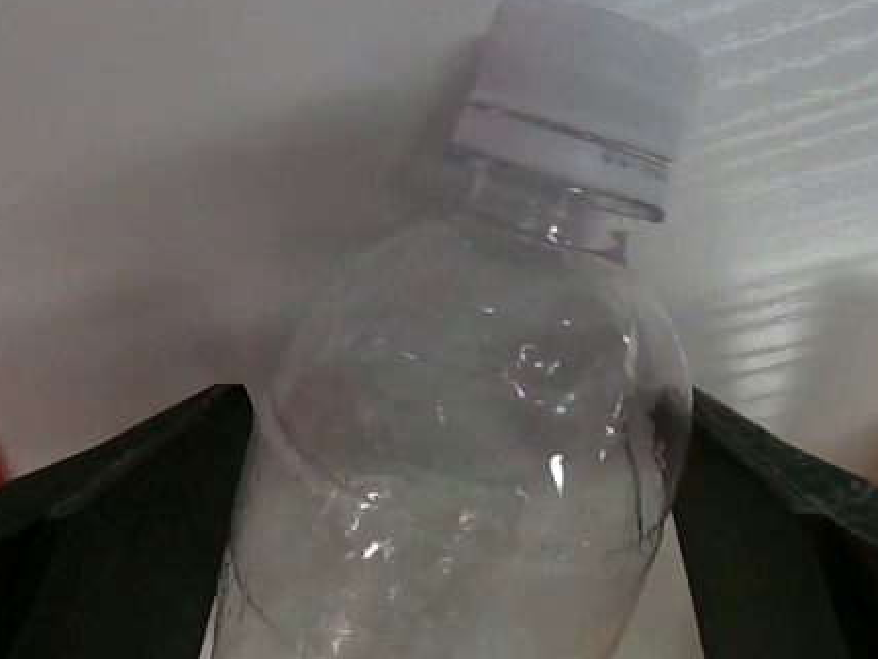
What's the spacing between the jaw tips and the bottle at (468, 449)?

~2.4cm.

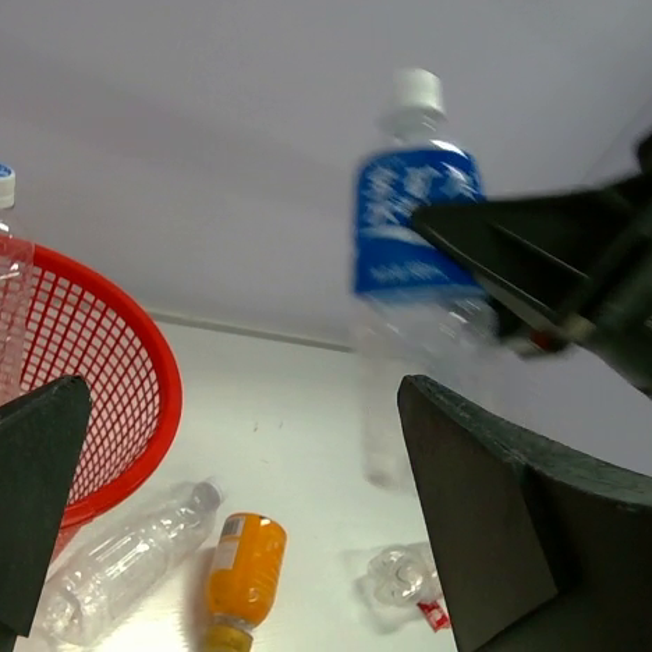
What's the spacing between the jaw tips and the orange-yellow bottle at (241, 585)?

~37.9cm.

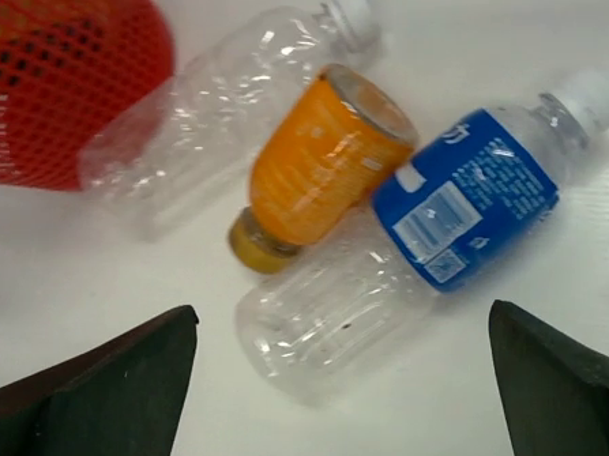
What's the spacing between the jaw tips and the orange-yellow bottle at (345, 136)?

~13.2cm.

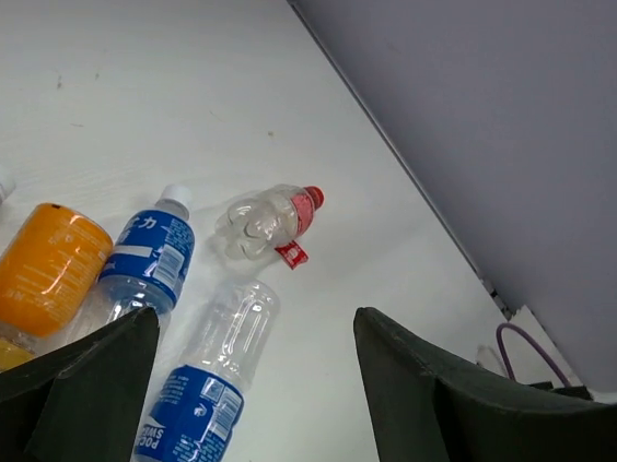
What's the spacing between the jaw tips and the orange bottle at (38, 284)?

~20.1cm.

